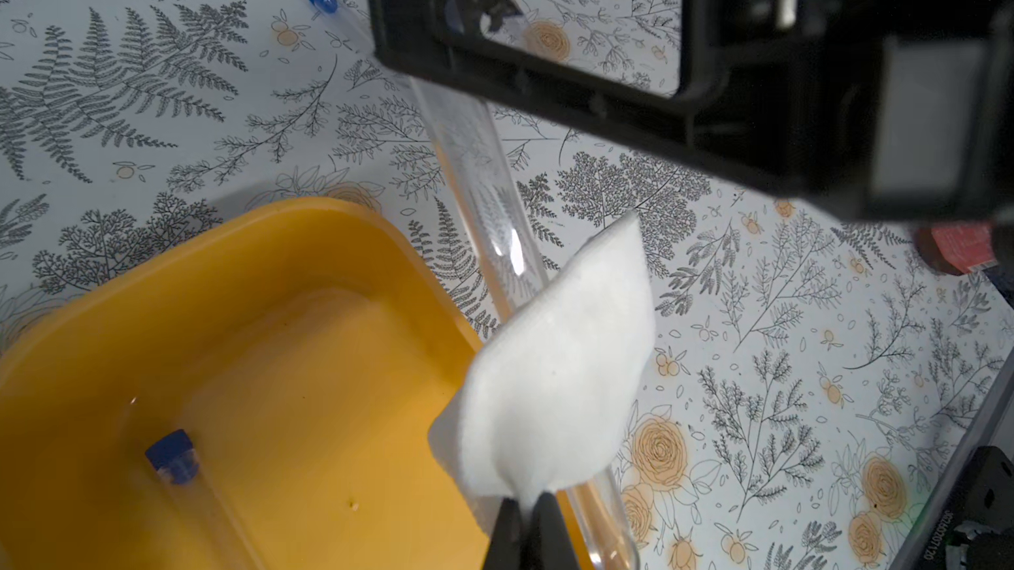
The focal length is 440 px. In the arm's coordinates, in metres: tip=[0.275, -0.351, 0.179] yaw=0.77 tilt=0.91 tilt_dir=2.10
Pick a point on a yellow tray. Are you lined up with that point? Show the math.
Yellow tray: at (287, 339)
Going straight down, the gripper lands at: (437, 484)
Gap right in the picture ≈ -0.084 m
Gap up in the picture ≈ 0.067 m
Picture right, in the arm's axes = (cos(yaw), sin(yaw)) = (cos(0.77), sin(0.77)) = (0.718, 0.696)
Picture up, in the arm's axes = (-sin(yaw), cos(yaw)) = (-0.696, 0.718)
Move = gap right × picture right + gap up × picture up = -0.084 × (0.718, 0.696) + 0.067 × (-0.696, 0.718) = (-0.107, -0.010) m
New position = tip + move = (0.275, -0.351) + (-0.107, -0.010) = (0.168, -0.361) m
Length of the move = √((-0.107)² + (-0.010)²) = 0.107 m
Lined up (within 0.02 m)? 0.107 ≥ 0.02, so no
